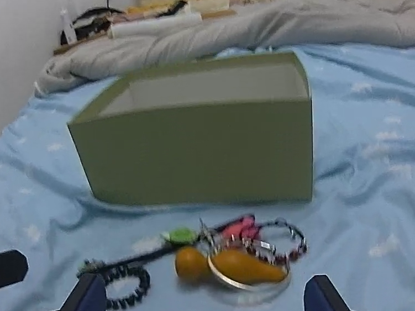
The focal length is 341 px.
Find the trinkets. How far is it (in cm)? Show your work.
Pixel: (232, 264)
Opposite edges: (213, 255), (279, 282)
Size in pixels = √((279 - 213)² + (282 - 255)²) = 71 px
Actual size ≈ 5.6 cm
Depth = focal length × actual size / size in pixels = 341 × 5.6 / 71 = 26.9 cm
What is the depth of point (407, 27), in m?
0.69
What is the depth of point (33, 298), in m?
0.28
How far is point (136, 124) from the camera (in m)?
0.31
